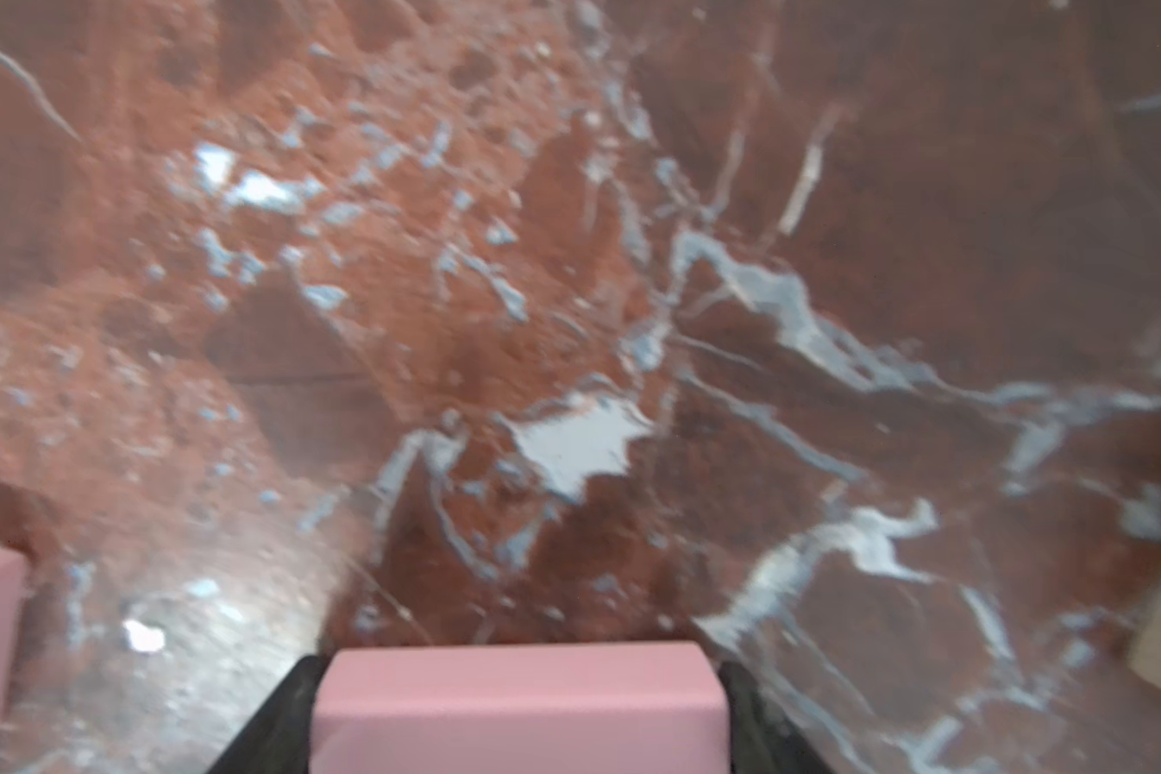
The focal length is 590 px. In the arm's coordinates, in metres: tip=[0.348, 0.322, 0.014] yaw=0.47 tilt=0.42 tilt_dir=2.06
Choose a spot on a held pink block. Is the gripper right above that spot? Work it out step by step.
Held pink block: at (517, 746)
Where the gripper would land: (507, 687)
Error right in the picture ≈ 0.001 m
Error up in the picture ≈ 0.000 m
Picture right, in the arm's axes = (cos(yaw), sin(yaw)) = (cos(0.47), sin(0.47)) = (0.892, 0.453)
Picture up, in the arm's axes = (-sin(yaw), cos(yaw)) = (-0.453, 0.892)
Move = error right * picture right + error up * picture up = 0.001 * (0.892, 0.453) + 0.000 * (-0.453, 0.892) = (0.001, 0.000) m
New position = tip + move = (0.348, 0.322) + (0.001, 0.000) = (0.349, 0.322) m
Length of the move = sqrt(0.001^2 + 0.000^2) = 0.001 m
Lined up (within 0.02 m)? 0.001 < 0.02, so yes
